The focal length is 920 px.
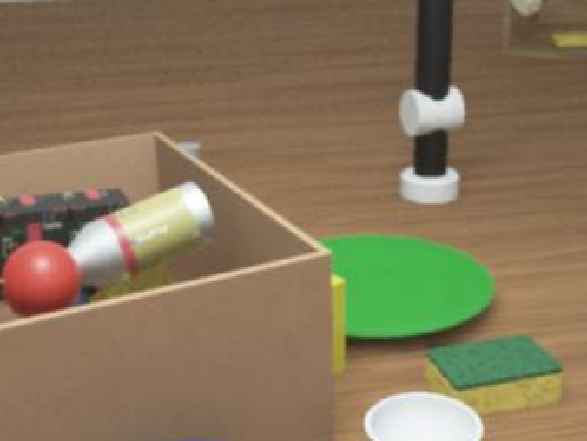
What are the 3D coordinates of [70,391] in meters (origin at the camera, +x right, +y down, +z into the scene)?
(-0.153, 0.118, 0.632)

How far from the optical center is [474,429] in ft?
2.35

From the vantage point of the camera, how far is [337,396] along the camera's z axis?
2.699ft

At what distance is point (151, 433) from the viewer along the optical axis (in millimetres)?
673

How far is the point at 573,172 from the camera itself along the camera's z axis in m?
1.39

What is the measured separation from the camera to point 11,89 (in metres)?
2.02

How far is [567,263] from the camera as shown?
1080 millimetres

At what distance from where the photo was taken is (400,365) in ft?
2.86

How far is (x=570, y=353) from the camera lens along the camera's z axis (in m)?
0.88

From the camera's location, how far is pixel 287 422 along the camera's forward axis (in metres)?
0.73
